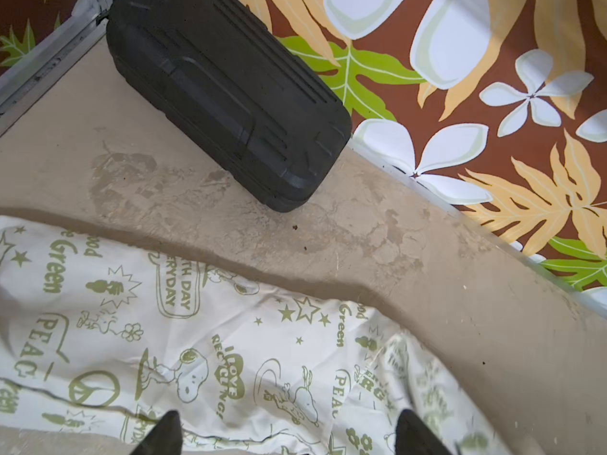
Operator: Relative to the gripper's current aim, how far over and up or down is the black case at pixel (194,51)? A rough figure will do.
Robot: Left by 0.09m / up by 0.10m
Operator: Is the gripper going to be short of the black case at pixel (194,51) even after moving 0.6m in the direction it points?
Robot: No
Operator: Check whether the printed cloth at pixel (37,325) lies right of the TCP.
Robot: No
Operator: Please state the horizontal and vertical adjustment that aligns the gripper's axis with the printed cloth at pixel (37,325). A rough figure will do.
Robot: Left by 0.18m / down by 0.06m
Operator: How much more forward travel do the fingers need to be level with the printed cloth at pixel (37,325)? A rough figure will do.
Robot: Around 0.12m
